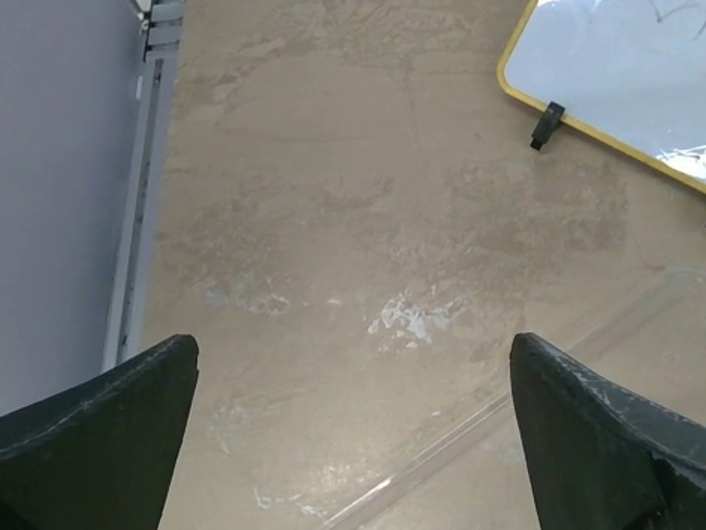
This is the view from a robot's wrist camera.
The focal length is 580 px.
Of the pair pixel 591,361 and pixel 298,95, the one farther out is pixel 298,95.
A straight line from pixel 135,244 to pixel 271,14 would be 10.1 in long.
When pixel 88,367 and pixel 208,509 are compared by camera distance, the farther is pixel 88,367.
Relative to the camera, pixel 271,14 sits at a depth of 22.3 in.
Pixel 71,132 sits 19.5 in from the camera.
Pixel 208,509 lies at a distance from pixel 88,367 of about 6.3 in.
In this image, the depth of pixel 135,244 is roughly 20.6 in.
